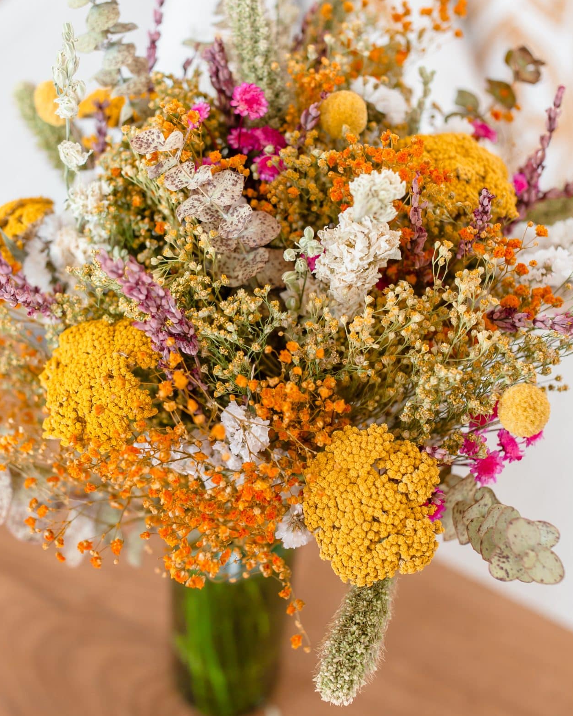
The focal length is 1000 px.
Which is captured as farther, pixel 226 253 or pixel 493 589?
pixel 493 589

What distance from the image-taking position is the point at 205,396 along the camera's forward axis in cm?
57

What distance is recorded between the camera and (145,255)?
0.58 meters

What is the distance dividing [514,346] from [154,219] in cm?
22

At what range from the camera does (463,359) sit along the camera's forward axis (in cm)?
54

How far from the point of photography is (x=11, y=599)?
1.02m

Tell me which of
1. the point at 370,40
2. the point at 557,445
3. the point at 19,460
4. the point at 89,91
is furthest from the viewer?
the point at 557,445

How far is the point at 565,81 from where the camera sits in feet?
4.34

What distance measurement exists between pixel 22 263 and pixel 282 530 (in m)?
0.23

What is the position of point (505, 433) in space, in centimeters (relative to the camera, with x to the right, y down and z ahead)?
(12, 4, 56)

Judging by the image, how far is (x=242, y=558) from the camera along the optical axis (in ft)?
2.02

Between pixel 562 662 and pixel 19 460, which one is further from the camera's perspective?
pixel 562 662

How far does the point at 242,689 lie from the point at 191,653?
0.07 meters

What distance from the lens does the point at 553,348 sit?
1.83 feet

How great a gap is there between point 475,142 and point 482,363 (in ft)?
0.52

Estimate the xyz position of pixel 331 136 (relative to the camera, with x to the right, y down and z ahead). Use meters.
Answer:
(0.03, -0.13, 0.59)

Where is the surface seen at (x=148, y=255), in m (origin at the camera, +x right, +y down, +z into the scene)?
(-0.08, -0.06, 0.59)

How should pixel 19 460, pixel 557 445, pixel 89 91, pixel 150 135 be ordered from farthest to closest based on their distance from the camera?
1. pixel 557 445
2. pixel 89 91
3. pixel 19 460
4. pixel 150 135

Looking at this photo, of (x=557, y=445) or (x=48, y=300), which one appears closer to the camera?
(x=48, y=300)

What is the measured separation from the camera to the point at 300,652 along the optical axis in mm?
1043

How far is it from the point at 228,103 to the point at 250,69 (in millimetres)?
28

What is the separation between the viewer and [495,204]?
23.0 inches

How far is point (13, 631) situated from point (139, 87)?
0.63 meters
